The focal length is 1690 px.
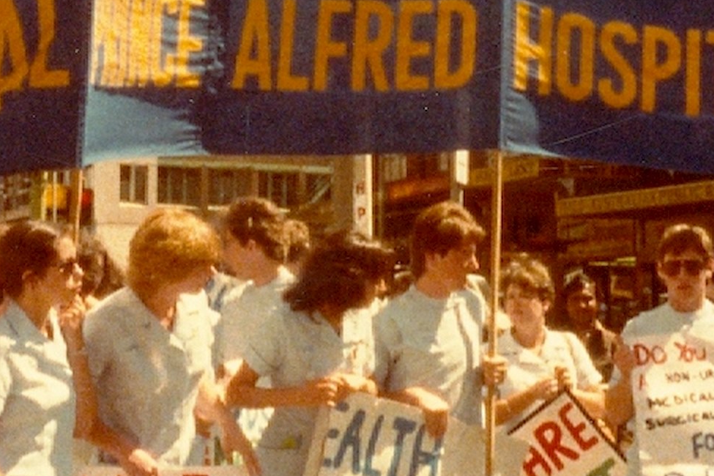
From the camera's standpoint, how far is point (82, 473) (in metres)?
5.89

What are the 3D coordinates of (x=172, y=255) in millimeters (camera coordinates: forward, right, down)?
(5541, -607, 59)

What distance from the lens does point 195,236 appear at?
5.59 m

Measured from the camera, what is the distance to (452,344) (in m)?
6.48

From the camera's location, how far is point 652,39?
21.8 ft

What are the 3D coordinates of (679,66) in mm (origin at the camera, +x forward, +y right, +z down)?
(6667, 1271, -678)

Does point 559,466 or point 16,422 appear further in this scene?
point 559,466

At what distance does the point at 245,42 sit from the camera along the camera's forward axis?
20.5 ft

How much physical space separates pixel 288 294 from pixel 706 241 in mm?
1591

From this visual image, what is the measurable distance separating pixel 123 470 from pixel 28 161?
3.62 feet

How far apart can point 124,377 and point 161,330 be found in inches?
7.8

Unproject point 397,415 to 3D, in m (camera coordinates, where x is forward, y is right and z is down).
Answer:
(6.31, 0.15, 0.66)

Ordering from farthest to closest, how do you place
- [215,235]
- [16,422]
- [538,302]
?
[538,302]
[215,235]
[16,422]

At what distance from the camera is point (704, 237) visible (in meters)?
6.39

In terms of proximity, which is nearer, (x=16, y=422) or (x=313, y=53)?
(x=16, y=422)

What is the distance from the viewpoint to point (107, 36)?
19.3ft

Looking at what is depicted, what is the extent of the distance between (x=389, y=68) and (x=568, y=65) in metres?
0.72

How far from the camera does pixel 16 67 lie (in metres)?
5.80

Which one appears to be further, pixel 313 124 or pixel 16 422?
pixel 313 124

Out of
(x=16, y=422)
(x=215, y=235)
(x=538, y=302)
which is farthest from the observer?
(x=538, y=302)

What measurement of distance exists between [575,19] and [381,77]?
2.70ft

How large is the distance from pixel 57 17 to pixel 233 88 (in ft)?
2.44

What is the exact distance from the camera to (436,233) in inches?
250
